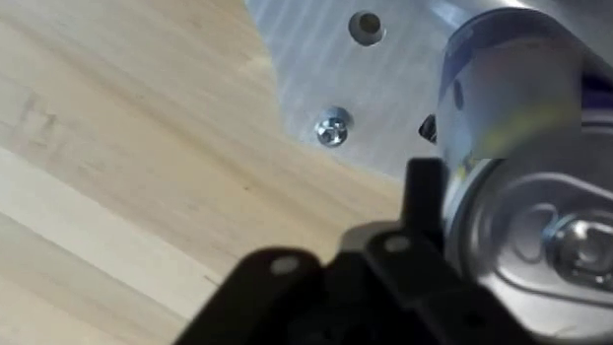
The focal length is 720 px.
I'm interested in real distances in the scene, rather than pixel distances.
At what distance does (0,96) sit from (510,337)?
0.330 meters

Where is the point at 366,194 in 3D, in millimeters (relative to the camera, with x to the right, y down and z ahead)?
(29, 11, 346)

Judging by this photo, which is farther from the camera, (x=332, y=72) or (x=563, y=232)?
(x=332, y=72)

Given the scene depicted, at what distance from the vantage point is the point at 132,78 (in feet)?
1.149

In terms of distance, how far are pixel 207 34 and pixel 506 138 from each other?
220 millimetres

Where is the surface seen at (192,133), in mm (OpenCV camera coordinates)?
(-53, -19, 354)

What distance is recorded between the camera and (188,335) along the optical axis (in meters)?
0.107

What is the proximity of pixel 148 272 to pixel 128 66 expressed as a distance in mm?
108

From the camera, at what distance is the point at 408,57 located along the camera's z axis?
0.298 m

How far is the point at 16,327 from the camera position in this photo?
0.420 m

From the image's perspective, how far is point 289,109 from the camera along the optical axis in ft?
1.044

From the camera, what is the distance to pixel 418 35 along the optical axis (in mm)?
294

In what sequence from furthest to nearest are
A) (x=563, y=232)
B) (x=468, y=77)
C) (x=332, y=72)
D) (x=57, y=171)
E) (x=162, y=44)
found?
1. (x=57, y=171)
2. (x=162, y=44)
3. (x=332, y=72)
4. (x=468, y=77)
5. (x=563, y=232)

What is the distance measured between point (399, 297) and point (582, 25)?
209 mm

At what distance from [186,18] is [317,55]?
67 mm

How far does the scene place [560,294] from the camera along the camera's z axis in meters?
0.136

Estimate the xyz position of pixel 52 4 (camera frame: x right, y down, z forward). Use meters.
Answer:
(-0.113, -0.077, 0.345)

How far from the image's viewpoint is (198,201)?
36.7cm

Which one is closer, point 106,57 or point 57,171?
point 106,57

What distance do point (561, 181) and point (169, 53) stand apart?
0.242m

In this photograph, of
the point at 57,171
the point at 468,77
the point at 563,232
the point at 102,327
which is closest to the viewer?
the point at 563,232

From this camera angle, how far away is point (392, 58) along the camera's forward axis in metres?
0.300
